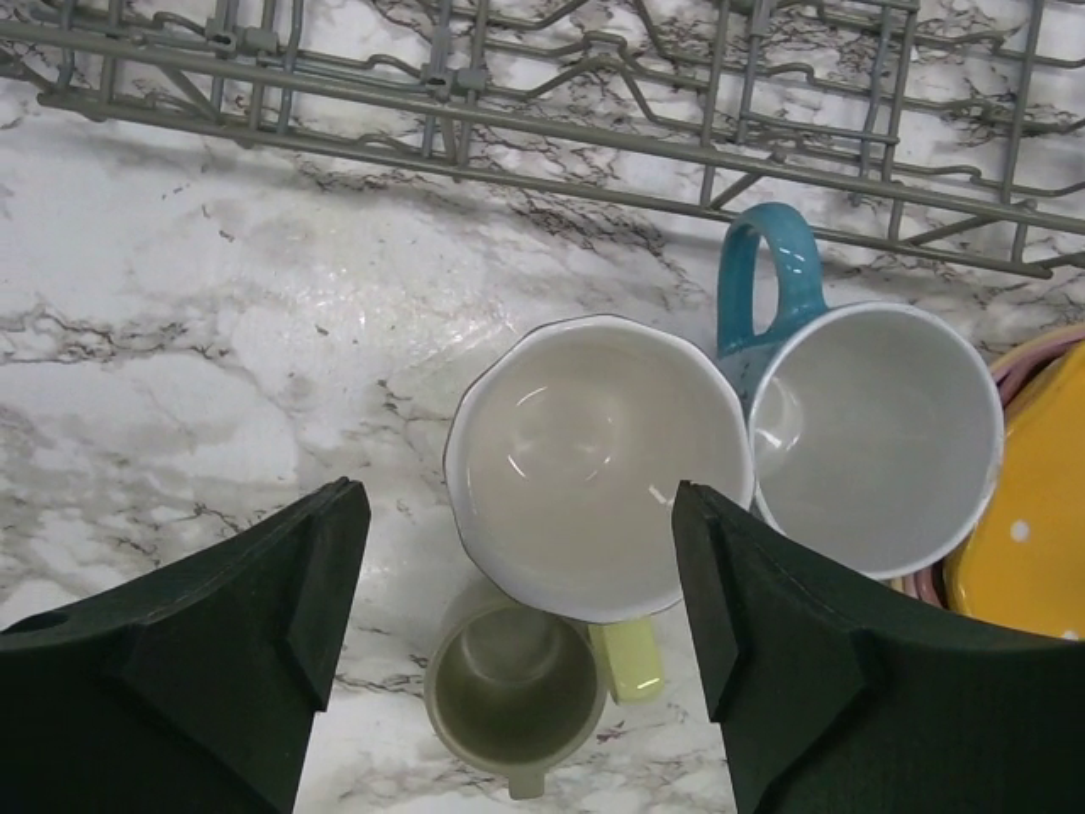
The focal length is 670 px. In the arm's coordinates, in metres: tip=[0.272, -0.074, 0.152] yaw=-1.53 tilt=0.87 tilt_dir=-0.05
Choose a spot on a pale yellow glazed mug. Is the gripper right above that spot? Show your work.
Pale yellow glazed mug: pixel (573, 440)
Going straight down, the gripper lands at: (496, 456)
Offset right in the image ≈ 0.034 m
Offset up in the image ≈ 0.007 m
Image right, in the arm's axes = (cos(yaw), sin(yaw)) = (cos(-1.53), sin(-1.53)) = (0.041, -0.999)
Image up, in the arm's axes = (-sin(yaw), cos(yaw)) = (0.999, 0.041)
Move = offset right × image right + offset up × image up = 0.034 × (0.041, -0.999) + 0.007 × (0.999, 0.041) = (0.008, -0.034) m
Goal = tip + move = (0.272, -0.074) + (0.008, -0.034) = (0.280, -0.108) m
Length of the move = √(0.008² + (-0.034)²) = 0.035 m
Lined up (within 0.02 m)? 0.035 ≥ 0.02, so no
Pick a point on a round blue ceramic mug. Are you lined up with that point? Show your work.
Round blue ceramic mug: pixel (872, 407)
Going straight down, the gripper lands at: (496, 456)
Offset right in the image ≈ 0.137 m
Offset up in the image ≈ 0.021 m
Image right, in the arm's axes = (cos(yaw), sin(yaw)) = (cos(-1.53), sin(-1.53)) = (0.041, -0.999)
Image up, in the arm's axes = (-sin(yaw), cos(yaw)) = (0.999, 0.041)
Move = offset right × image right + offset up × image up = 0.137 × (0.041, -0.999) + 0.021 × (0.999, 0.041) = (0.027, -0.136) m
Goal = tip + move = (0.272, -0.074) + (0.027, -0.136) = (0.299, -0.210) m
Length of the move = √(0.027² + (-0.136)²) = 0.139 m
Lined up (within 0.02 m)? 0.139 ≥ 0.02, so no
